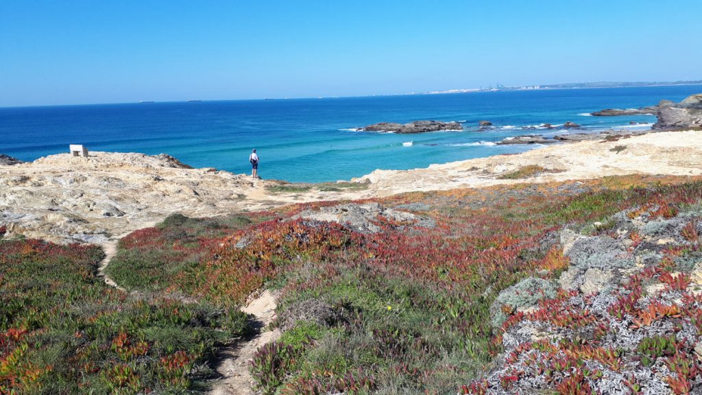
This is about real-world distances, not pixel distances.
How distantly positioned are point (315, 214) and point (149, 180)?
20.0 metres

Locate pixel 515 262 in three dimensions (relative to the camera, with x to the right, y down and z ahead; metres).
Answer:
(3.48, 1.37, 8.52)

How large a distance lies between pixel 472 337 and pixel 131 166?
38084mm

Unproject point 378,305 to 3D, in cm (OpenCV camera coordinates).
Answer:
(47, 184, 686)

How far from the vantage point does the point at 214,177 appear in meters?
35.3

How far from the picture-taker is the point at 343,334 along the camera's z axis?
5730mm

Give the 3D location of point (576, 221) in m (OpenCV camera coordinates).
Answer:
(5.85, 0.61, 10.43)

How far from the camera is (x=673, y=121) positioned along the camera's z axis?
239 feet

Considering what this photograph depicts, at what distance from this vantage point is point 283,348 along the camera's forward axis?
225 inches

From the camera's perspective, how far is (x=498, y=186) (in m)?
27.5

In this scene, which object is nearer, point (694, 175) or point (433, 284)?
point (433, 284)

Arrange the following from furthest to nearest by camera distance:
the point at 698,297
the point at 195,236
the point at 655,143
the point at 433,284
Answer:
the point at 655,143
the point at 195,236
the point at 433,284
the point at 698,297

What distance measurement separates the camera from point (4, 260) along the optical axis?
13508 millimetres

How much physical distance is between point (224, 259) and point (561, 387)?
28.8ft

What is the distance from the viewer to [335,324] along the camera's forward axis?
6.15 metres

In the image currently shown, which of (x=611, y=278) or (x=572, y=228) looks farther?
(x=572, y=228)

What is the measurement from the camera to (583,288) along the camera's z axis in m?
6.17

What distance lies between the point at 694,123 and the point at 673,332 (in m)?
88.4

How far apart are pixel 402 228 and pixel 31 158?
7207cm

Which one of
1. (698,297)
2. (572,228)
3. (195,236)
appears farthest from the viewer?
(195,236)

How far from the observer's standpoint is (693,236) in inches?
252

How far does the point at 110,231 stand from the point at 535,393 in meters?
21.6

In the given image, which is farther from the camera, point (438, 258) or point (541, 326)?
point (438, 258)
